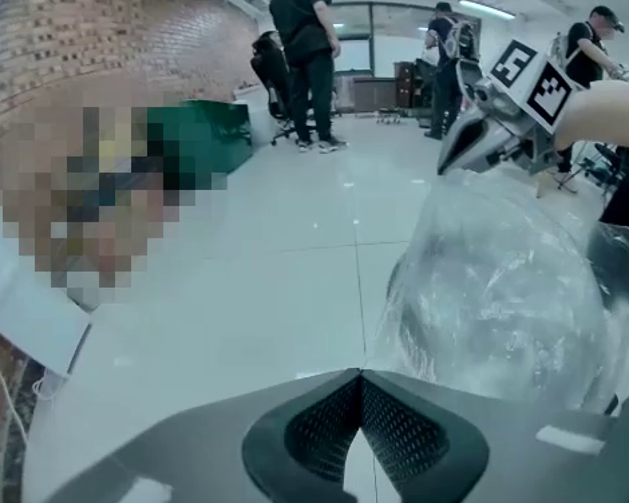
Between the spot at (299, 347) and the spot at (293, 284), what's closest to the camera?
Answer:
spot at (299, 347)
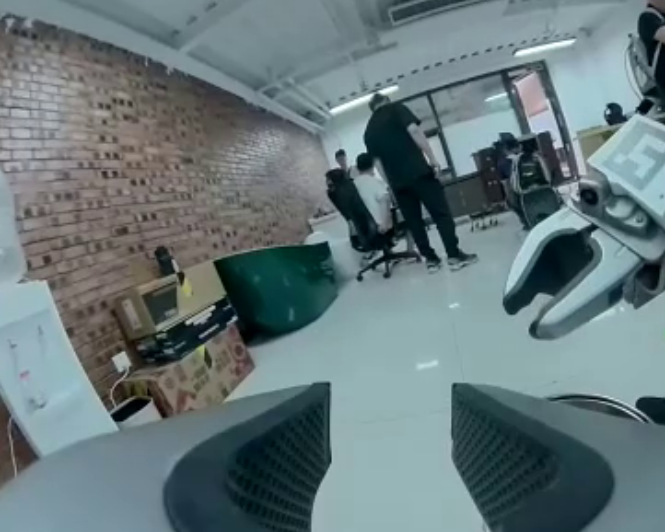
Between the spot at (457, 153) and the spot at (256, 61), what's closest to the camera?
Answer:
spot at (256, 61)
